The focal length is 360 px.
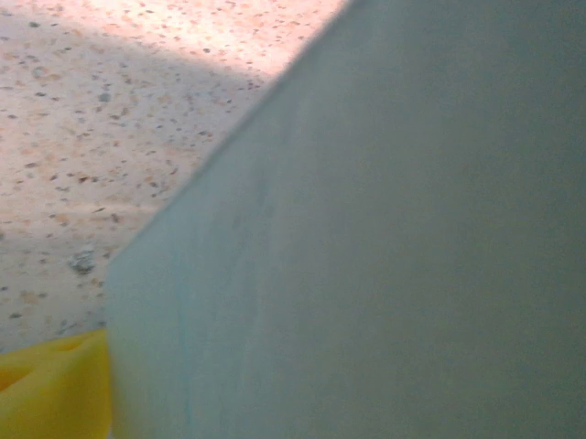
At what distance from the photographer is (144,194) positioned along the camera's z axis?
0.14 meters

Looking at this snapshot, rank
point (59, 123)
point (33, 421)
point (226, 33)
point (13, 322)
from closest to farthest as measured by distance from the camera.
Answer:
point (33, 421), point (13, 322), point (59, 123), point (226, 33)

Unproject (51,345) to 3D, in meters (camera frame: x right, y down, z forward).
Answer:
(-0.055, 0.029, 0.081)

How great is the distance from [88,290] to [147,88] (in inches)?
3.66

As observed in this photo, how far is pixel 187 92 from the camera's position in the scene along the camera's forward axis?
0.562 feet

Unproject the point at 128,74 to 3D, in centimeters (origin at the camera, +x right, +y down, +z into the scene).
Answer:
(-7.4, -6.5, 15.9)

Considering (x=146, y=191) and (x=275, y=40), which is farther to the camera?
(x=275, y=40)

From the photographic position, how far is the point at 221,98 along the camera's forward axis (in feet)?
0.59

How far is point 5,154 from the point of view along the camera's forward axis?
0.12 m

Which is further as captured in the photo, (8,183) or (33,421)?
(8,183)

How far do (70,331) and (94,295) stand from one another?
0.043 feet

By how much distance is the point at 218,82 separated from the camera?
18.3 centimetres

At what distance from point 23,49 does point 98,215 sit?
0.242 ft

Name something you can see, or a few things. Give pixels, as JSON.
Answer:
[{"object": "box", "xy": [385, 238]}]

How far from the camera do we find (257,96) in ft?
0.64

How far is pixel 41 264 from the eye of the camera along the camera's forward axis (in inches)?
4.68

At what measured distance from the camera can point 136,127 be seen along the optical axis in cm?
15.3

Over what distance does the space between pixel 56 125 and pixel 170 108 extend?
0.05m
